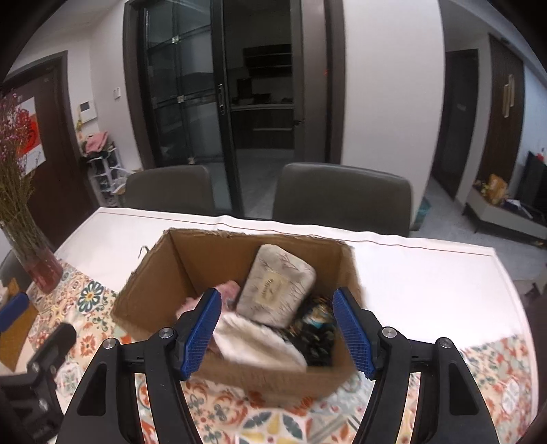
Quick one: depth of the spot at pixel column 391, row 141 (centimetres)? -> 99.0 cm.
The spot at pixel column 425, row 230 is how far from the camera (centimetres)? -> 158.7 cm.
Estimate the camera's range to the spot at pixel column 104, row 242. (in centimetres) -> 47.6 cm.
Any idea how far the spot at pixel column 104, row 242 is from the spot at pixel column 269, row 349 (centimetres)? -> 59.8 cm.
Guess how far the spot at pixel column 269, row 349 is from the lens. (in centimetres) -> 17.8 cm.
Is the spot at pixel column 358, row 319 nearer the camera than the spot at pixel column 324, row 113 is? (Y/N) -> Y.
